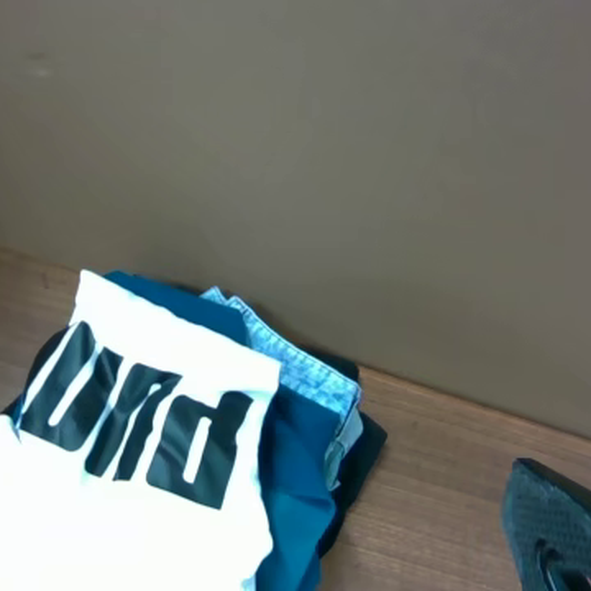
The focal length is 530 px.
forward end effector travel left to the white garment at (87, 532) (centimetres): 15
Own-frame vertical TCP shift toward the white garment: down
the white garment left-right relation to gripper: left
